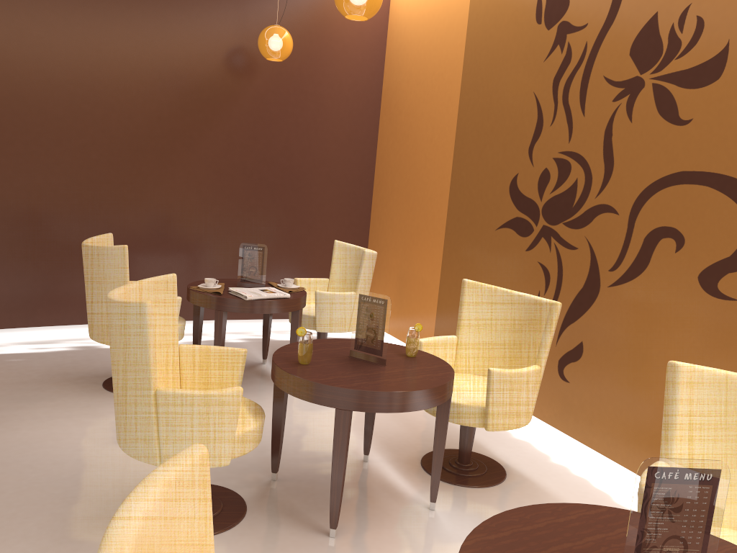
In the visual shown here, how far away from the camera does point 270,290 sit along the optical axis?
4571 mm

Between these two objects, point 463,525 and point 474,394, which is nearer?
point 463,525

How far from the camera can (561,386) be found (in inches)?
158

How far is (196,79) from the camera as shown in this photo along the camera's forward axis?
5703 millimetres

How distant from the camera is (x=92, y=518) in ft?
8.99

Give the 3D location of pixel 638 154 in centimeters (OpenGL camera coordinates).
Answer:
(148, 67, -351)

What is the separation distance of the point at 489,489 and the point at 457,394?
518 millimetres

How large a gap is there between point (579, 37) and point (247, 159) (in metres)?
3.25

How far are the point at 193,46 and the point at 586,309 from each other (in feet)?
13.3

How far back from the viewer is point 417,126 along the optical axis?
5825mm

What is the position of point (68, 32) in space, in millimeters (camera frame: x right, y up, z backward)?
(-2404, 1955, -5106)

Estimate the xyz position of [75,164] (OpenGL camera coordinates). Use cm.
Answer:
(-243, 93, -530)

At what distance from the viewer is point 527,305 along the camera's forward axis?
3.64 metres

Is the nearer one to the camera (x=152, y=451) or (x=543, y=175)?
(x=152, y=451)

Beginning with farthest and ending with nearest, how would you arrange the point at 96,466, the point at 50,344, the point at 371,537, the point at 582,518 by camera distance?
1. the point at 50,344
2. the point at 96,466
3. the point at 371,537
4. the point at 582,518

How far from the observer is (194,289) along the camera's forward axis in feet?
14.8

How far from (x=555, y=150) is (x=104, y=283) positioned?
2992mm

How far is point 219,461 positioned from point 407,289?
3557 mm

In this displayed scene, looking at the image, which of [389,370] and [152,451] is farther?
[389,370]

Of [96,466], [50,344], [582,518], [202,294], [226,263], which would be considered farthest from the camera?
[226,263]

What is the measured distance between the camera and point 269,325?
16.9 ft

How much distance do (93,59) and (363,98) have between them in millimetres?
2516

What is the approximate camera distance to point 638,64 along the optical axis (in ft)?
11.6
